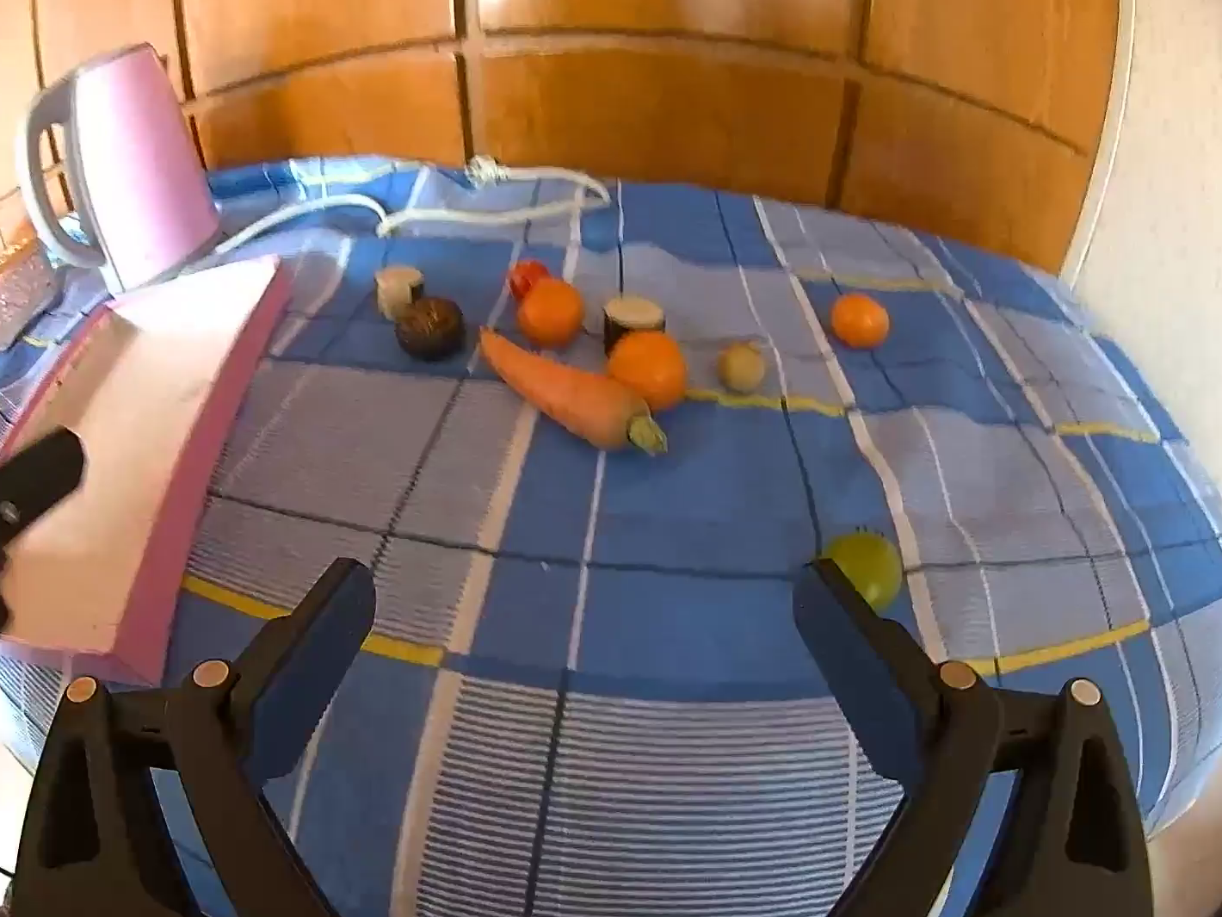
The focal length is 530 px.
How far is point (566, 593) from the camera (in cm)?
18.2
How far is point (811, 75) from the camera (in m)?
0.41
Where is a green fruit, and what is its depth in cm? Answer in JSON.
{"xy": [863, 557], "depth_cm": 16.3}
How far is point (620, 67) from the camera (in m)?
0.43
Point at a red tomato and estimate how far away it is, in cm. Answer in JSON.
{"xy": [524, 273], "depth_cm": 32.6}
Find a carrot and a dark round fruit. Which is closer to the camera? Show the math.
Carrot: at (591, 405), depth ≈ 23.1 cm
Dark round fruit: at (428, 328), depth ≈ 28.1 cm
Compare the depths: 23.1 < 28.1
Closer: carrot
